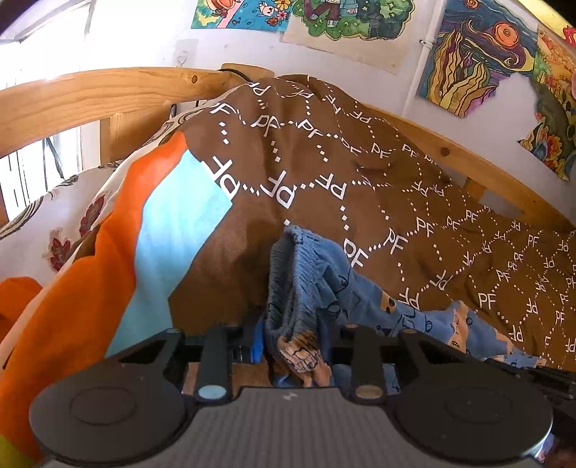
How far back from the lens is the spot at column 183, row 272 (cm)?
14.3 centimetres.
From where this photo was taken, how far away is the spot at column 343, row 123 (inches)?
13.8 inches.
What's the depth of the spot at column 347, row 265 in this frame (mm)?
197 millimetres.
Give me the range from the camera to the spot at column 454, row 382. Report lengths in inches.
2.2 inches.
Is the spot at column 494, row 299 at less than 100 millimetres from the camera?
No.
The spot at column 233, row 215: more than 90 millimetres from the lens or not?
Yes.
